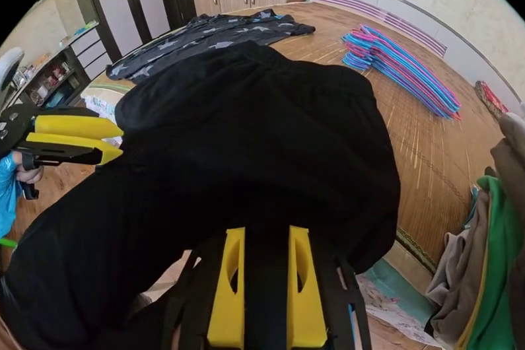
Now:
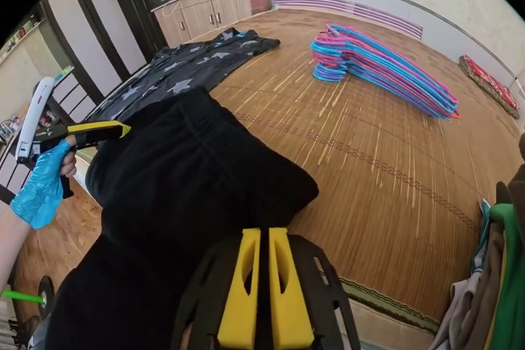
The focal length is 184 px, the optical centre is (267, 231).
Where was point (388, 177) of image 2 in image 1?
[396, 142]
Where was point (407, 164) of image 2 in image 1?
[412, 138]
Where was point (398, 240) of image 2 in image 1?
[402, 185]
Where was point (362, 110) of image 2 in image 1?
[380, 94]
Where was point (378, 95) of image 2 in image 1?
[394, 88]
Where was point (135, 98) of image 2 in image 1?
[173, 48]
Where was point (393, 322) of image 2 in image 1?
[399, 247]
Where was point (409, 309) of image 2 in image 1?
[411, 240]
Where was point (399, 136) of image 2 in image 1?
[408, 119]
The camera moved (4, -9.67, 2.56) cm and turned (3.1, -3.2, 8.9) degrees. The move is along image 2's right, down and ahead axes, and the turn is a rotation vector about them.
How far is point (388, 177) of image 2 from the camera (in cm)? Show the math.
In image 1: (396, 142)
Lens distortion: too large to triangulate
Estimated depth ≈ 21.9 cm
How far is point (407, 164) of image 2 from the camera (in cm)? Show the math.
In image 1: (412, 138)
Lens distortion: too large to triangulate
Estimated depth ≈ 22.7 cm
